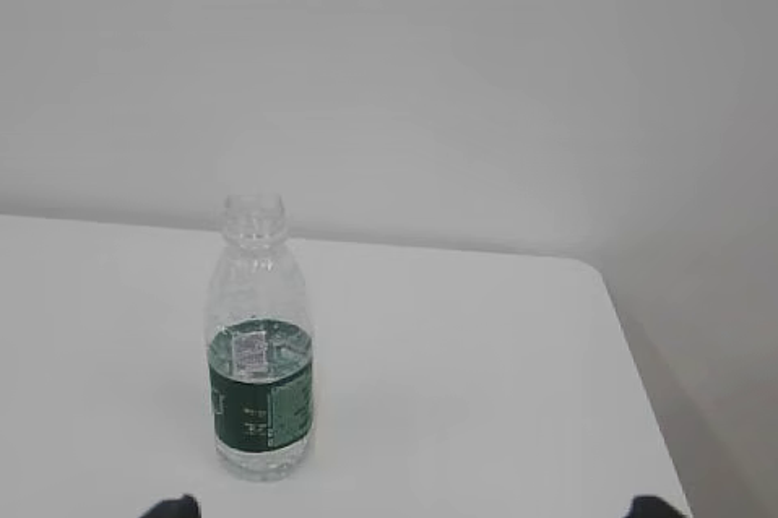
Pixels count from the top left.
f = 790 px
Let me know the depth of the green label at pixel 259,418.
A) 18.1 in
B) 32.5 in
A) 18.1 in
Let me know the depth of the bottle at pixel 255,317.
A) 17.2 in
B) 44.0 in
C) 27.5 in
A) 17.2 in
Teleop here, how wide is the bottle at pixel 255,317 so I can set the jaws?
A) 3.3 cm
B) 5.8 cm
B) 5.8 cm
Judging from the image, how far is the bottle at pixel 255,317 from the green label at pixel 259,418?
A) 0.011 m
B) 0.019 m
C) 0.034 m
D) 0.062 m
D) 0.062 m
